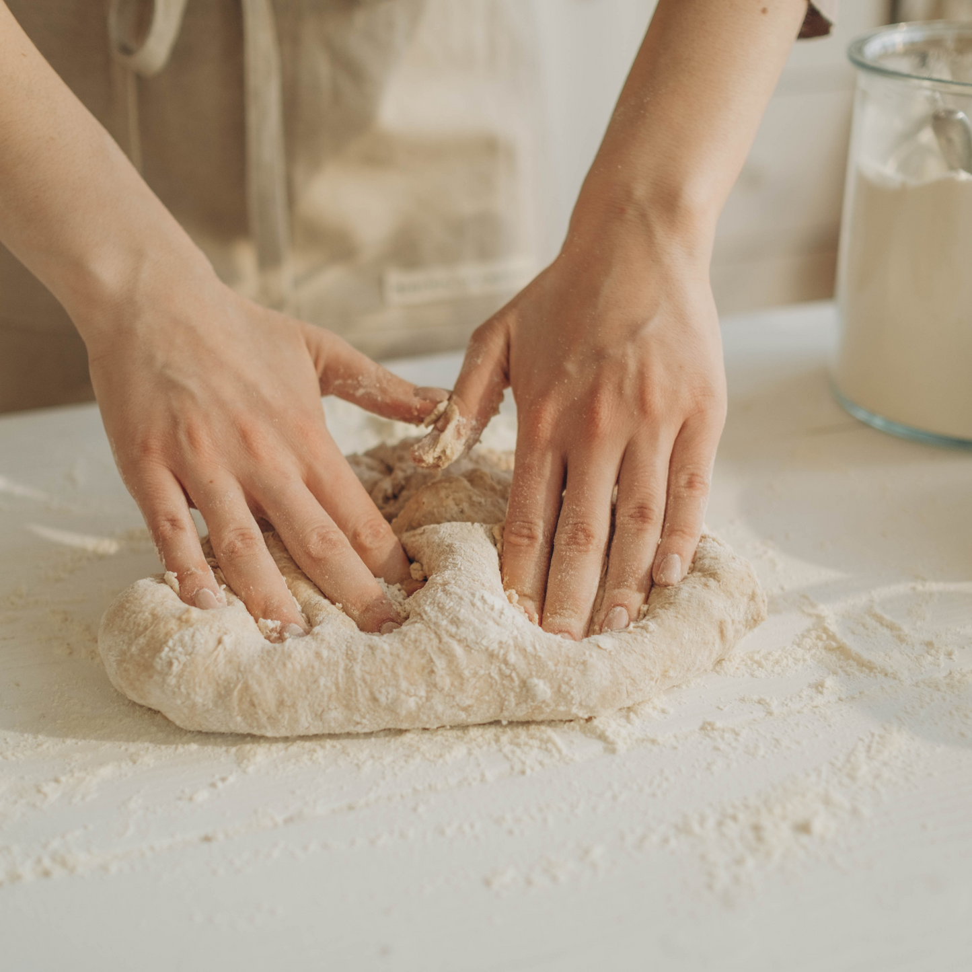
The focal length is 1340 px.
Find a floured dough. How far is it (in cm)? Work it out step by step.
Pixel: (434, 637)
Endpoints: (103, 656), (764, 603)
Size in the image = sqrt((764 - 103)^2 + (656 - 603)^2) = 663 px
Physical size: about 22.4 cm
Distance = focal length * physical size / size in the image = 1340 * 22.4 / 663 = 45.3 cm
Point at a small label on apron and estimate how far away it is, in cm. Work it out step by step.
Pixel: (454, 280)
Endpoints: (382, 290), (532, 270)
Size in the image = sqrt((532 - 382)^2 + (290 - 270)^2) = 151 px
Physical size: about 8.3 cm
Distance = focal length * physical size / size in the image = 1340 * 8.3 / 151 = 73.7 cm
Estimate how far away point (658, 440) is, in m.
0.497
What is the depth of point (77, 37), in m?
0.646
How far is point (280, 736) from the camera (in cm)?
44.8
